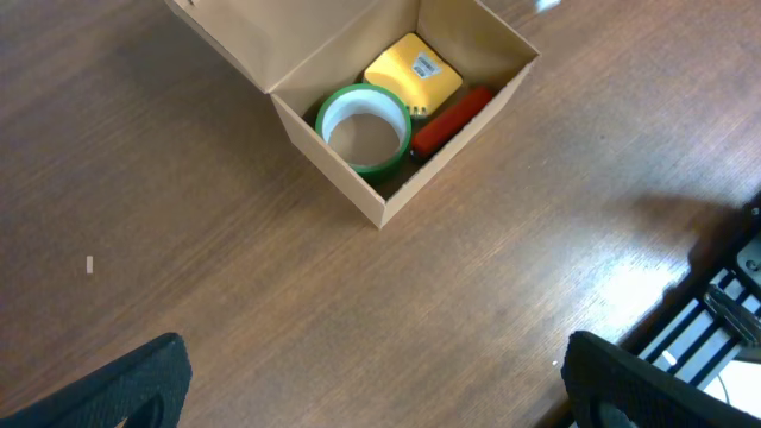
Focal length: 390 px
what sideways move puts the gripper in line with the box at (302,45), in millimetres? 67 mm left.
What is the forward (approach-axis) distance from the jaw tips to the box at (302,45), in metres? 0.285 m.
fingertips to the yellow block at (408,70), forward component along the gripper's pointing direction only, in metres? 0.361 m.
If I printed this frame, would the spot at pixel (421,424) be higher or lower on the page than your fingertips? Lower.
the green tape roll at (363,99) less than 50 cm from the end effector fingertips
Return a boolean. True
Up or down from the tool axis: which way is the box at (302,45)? Up.
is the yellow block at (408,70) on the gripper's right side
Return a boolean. True
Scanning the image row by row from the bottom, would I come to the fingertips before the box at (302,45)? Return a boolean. True.
